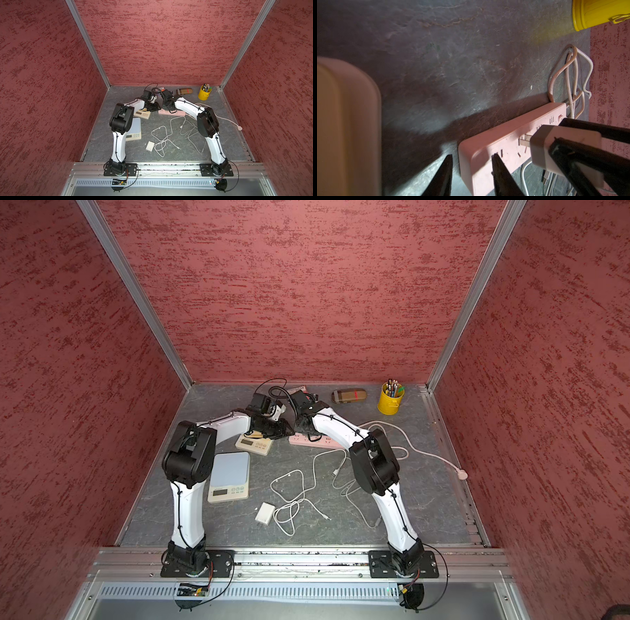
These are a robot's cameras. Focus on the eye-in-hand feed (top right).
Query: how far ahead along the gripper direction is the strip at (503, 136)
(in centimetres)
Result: About 2.1 centimetres, forward only.
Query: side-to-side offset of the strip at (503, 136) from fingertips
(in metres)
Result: 0.031 metres right, approximately.
